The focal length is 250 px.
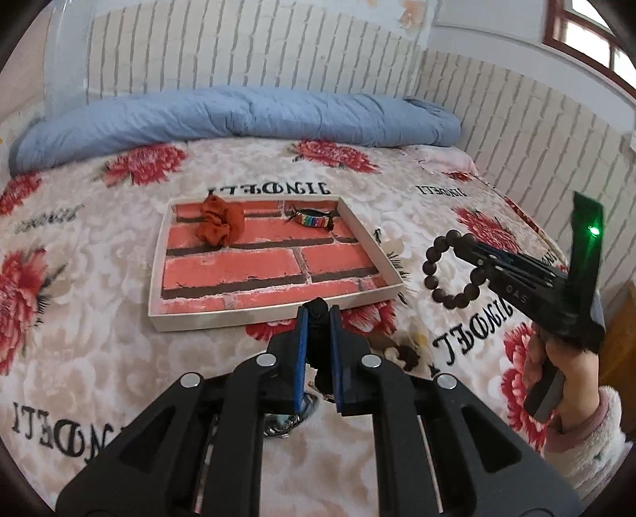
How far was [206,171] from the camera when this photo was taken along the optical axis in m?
0.514

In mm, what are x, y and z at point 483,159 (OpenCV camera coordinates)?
(817, -462, 946)

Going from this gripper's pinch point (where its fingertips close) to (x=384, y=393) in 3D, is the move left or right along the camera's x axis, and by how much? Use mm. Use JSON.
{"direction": "right", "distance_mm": 19}

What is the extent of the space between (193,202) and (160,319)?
0.767ft

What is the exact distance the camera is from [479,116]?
0.891 metres

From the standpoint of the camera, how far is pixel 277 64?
89.9cm

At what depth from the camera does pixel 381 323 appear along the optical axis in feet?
1.042

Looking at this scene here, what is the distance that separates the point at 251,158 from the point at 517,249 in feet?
2.803

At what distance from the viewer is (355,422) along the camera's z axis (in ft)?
0.686

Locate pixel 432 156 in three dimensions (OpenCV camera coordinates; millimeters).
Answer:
(490, -412, 910)

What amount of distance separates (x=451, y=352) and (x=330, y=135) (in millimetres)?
784

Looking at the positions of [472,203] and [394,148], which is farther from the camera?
[394,148]

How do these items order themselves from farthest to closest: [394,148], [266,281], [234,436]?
[394,148] → [266,281] → [234,436]

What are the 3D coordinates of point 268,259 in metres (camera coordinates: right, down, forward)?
(-0.072, 0.009, 0.353)

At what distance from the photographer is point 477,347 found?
0.305m

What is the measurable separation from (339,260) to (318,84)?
1.100 m

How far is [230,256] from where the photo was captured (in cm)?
34.1

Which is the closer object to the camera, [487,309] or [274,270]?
[274,270]

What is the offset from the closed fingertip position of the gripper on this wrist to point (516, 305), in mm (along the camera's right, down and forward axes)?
(147, 4, 3)

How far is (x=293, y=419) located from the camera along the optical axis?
198 mm

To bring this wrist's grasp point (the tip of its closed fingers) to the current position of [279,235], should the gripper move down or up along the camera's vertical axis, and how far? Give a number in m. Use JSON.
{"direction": "up", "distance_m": 0.064}

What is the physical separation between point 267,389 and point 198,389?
0.070ft

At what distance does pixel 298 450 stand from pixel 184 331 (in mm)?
178

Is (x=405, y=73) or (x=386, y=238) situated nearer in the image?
(x=386, y=238)

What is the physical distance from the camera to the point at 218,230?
32.8 centimetres

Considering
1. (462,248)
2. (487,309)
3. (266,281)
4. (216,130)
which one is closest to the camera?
(462,248)

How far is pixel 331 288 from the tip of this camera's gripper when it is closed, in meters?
0.212
